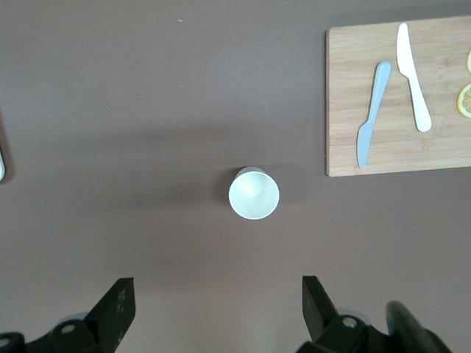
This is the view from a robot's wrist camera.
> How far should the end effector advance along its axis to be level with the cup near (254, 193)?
34.8 cm.
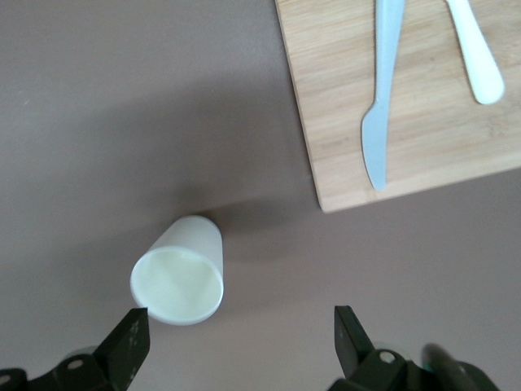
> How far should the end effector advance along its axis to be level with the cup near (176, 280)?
14.1 cm.
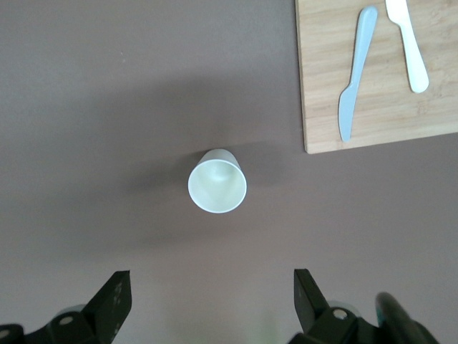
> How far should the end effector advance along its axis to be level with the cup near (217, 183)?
27.3 cm.
